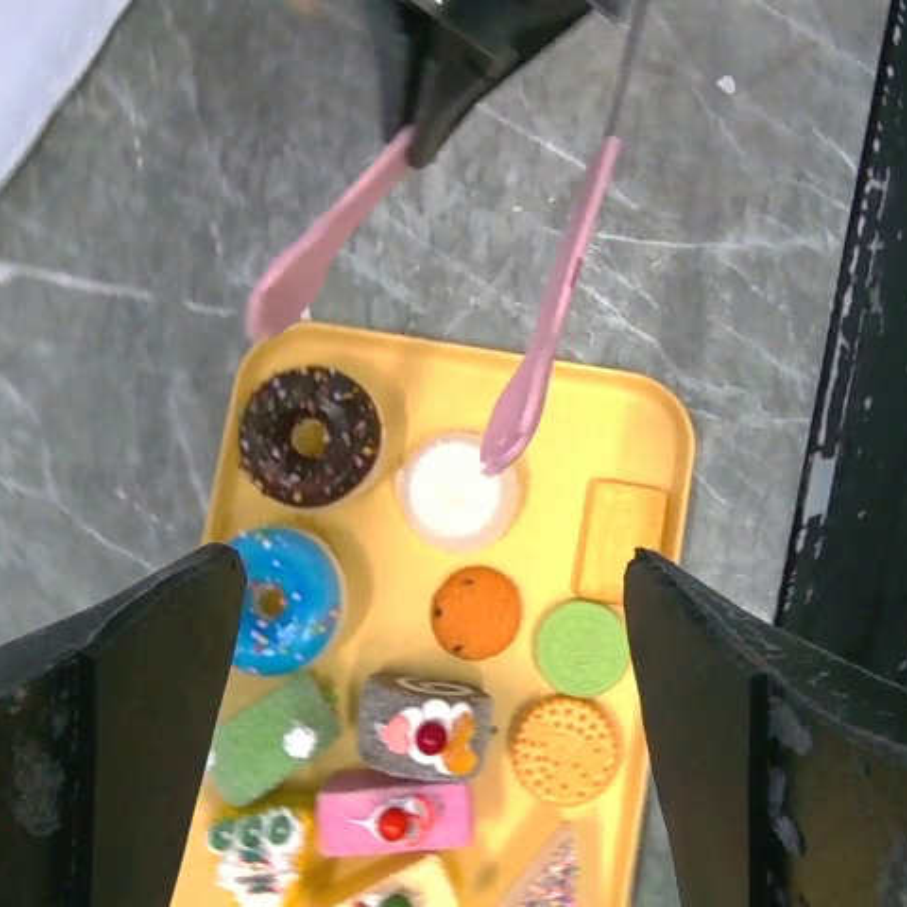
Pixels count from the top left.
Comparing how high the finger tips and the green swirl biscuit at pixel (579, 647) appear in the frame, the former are higher.
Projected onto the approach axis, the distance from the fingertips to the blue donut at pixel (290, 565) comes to 111mm.
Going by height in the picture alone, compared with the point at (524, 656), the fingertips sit higher.
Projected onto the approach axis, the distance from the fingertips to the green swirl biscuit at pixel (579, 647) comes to 91mm.
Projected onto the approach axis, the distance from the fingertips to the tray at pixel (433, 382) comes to 201mm.
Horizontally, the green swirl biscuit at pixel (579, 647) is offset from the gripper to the right.
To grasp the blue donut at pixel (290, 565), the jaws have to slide left.
